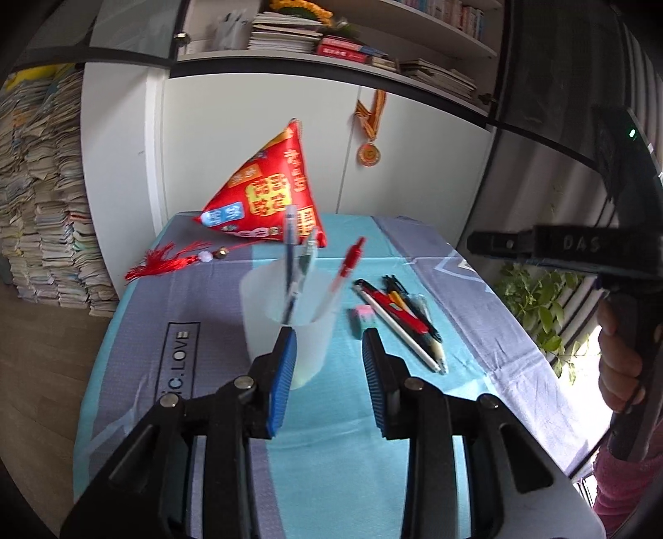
Input: Tell me how far into the scene the translucent white cup at 286,315 sits, measured from the camera.
A. 209 mm
B. 115 mm
Output: A
Input: Find the depth of the red-capped pen at 344,270.
A. 691 mm
B. 350 mm
C. 1366 mm
D. 177 mm
Output: D
Input: Compute the depth difference, the red tassel at 166,263 minus the blue pen at 290,253.
A. 188 mm
B. 96 mm
Output: B
